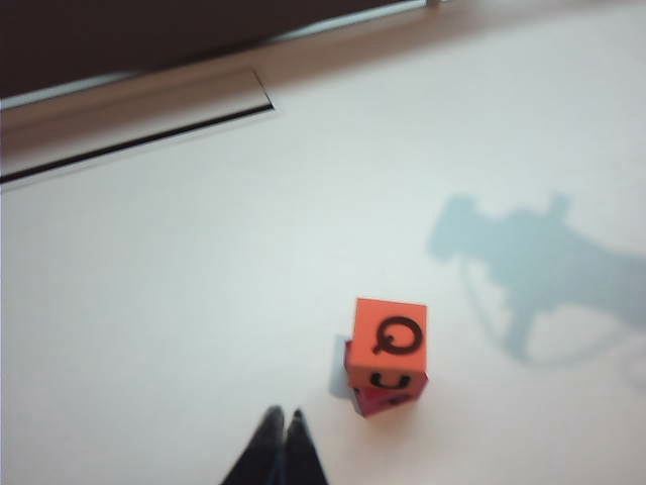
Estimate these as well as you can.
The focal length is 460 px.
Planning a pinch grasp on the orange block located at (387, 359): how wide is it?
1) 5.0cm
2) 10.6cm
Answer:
1
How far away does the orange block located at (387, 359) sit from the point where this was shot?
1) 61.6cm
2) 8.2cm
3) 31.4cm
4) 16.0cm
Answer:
3
